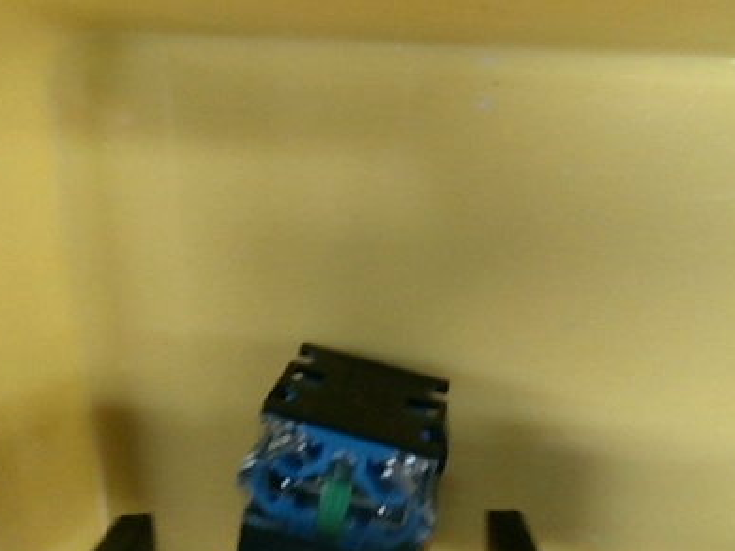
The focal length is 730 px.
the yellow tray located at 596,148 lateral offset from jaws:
right 0.051 meters
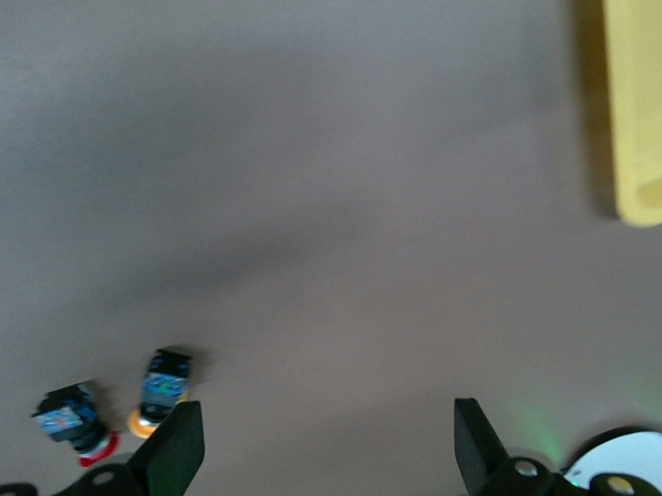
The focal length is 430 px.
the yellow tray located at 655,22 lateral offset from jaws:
right 0.226 meters
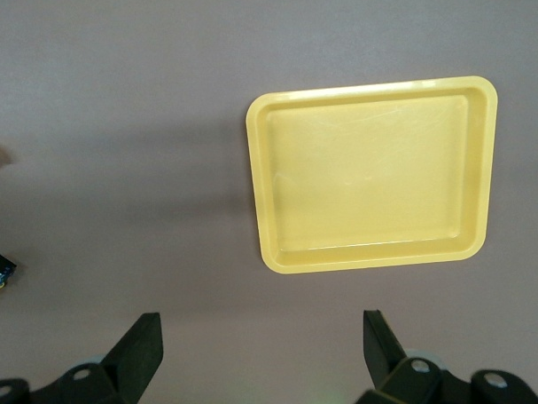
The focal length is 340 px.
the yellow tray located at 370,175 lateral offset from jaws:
right 0.139 meters
